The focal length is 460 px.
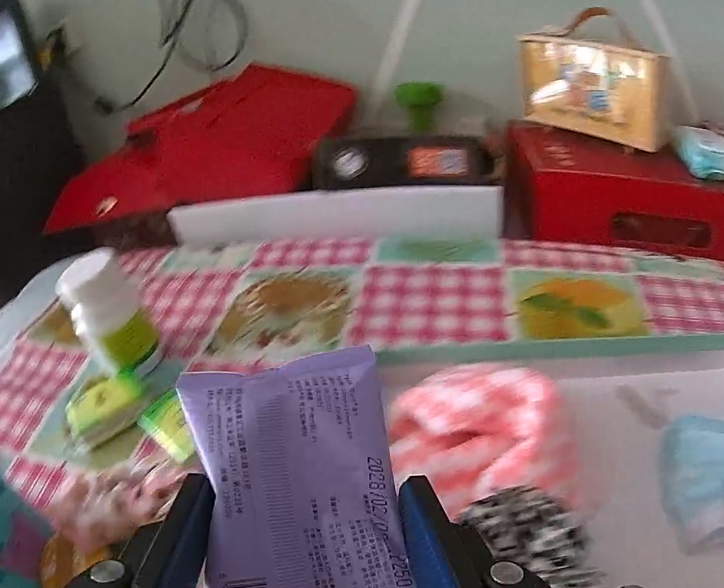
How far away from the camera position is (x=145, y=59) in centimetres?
72.2

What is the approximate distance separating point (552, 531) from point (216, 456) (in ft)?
0.433

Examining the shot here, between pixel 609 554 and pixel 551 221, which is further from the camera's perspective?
pixel 551 221

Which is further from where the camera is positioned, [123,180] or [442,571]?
[123,180]

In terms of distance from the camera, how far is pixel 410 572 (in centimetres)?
9.5

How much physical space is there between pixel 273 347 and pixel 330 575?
26.1 cm

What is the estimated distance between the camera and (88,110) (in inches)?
31.38

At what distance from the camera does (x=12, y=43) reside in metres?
0.594

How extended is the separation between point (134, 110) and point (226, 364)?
2.332 feet

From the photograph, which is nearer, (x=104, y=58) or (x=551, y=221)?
(x=551, y=221)

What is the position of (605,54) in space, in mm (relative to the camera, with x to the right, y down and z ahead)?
(316, -315, 465)

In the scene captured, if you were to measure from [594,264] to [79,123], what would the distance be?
0.991m

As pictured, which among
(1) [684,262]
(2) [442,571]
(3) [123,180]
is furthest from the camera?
(3) [123,180]

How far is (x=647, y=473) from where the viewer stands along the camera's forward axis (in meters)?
0.208

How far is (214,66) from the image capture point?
0.720 meters

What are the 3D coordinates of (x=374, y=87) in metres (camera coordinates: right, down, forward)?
(0.030, -0.347, 0.708)

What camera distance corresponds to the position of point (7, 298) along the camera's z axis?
0.632m

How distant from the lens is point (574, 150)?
530mm

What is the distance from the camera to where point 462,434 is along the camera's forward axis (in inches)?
8.71

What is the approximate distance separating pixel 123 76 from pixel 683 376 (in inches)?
38.33

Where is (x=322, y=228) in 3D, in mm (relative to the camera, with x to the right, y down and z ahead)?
(-43, -75, 515)

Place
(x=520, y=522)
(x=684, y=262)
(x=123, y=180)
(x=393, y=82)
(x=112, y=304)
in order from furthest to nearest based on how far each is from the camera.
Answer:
1. (x=393, y=82)
2. (x=123, y=180)
3. (x=684, y=262)
4. (x=112, y=304)
5. (x=520, y=522)

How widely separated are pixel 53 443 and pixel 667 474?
428mm
